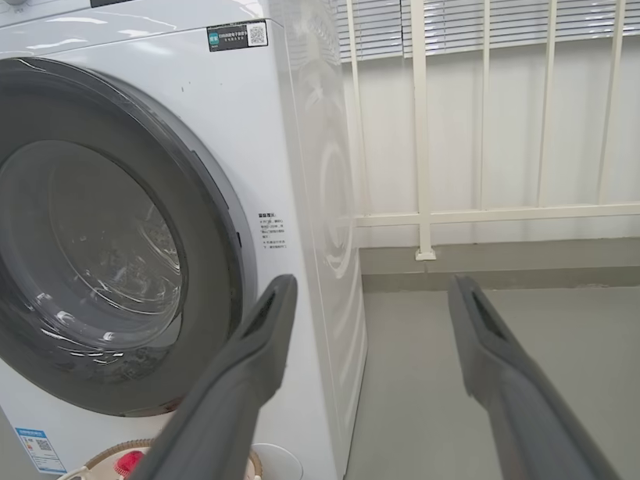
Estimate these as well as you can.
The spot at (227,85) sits 0.456 m from the camera.
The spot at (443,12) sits 1.249 m from the camera.
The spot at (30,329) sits 0.630 m from the camera.
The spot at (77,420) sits 0.696 m from the camera.
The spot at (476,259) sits 1.401 m from the camera.
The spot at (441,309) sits 1.230 m from the camera.
